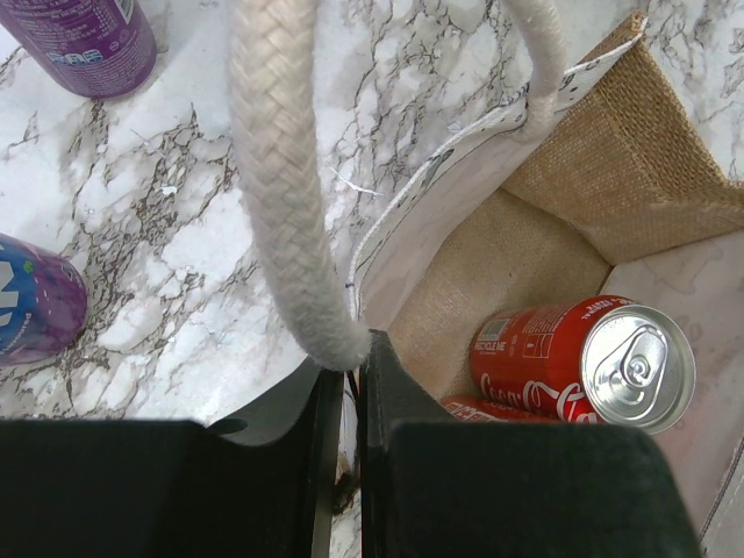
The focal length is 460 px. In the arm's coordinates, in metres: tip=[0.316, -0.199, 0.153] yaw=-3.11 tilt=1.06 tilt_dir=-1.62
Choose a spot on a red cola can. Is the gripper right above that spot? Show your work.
Red cola can: at (602, 359)
Where the gripper would land: (332, 353)
Error right in the image ≈ 0.105 m
Error up in the image ≈ -0.006 m
Image right, in the arm's axes = (cos(yaw), sin(yaw)) = (cos(-3.11), sin(-3.11)) = (-1.000, -0.032)
Image up, in the arm's axes = (-sin(yaw), cos(yaw)) = (0.032, -1.000)
Move = error right * image right + error up * image up = 0.105 * (-1.000, -0.032) + (-0.006) * (0.032, -1.000) = (-0.105, 0.003) m
Goal = tip + move = (0.316, -0.199) + (-0.105, 0.003) = (0.211, -0.196) m
Length of the move = sqrt((-0.105)^2 + 0.003^2) = 0.105 m
Lined up (within 0.02 m)? 0.105 >= 0.02, so no
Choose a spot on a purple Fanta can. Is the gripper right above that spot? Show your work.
Purple Fanta can: at (94, 45)
Where the gripper would land: (332, 353)
Error right in the image ≈ -0.126 m
Error up in the image ≈ 0.153 m
Image right, in the arm's axes = (cos(yaw), sin(yaw)) = (cos(-3.11), sin(-3.11)) = (-1.000, -0.032)
Image up, in the arm's axes = (-sin(yaw), cos(yaw)) = (0.032, -1.000)
Move = error right * image right + error up * image up = -0.126 * (-1.000, -0.032) + 0.153 * (0.032, -1.000) = (0.131, -0.149) m
Goal = tip + move = (0.316, -0.199) + (0.131, -0.149) = (0.447, -0.348) m
Length of the move = sqrt(0.131^2 + (-0.149)^2) = 0.198 m
Lined up (within 0.02 m)? 0.198 >= 0.02, so no
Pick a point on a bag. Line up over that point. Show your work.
Bag: at (582, 191)
Where the gripper would land: (332, 353)
Error right in the image ≈ 0.124 m
Error up in the image ≈ 0.080 m
Image right, in the arm's axes = (cos(yaw), sin(yaw)) = (cos(-3.11), sin(-3.11)) = (-1.000, -0.032)
Image up, in the arm's axes = (-sin(yaw), cos(yaw)) = (0.032, -1.000)
Move = error right * image right + error up * image up = 0.124 * (-1.000, -0.032) + 0.080 * (0.032, -1.000) = (-0.121, -0.084) m
Goal = tip + move = (0.316, -0.199) + (-0.121, -0.084) = (0.195, -0.283) m
Length of the move = sqrt((-0.121)^2 + (-0.084)^2) = 0.147 m
Already lined up (within 0.02 m)? 0.147 >= 0.02, so no
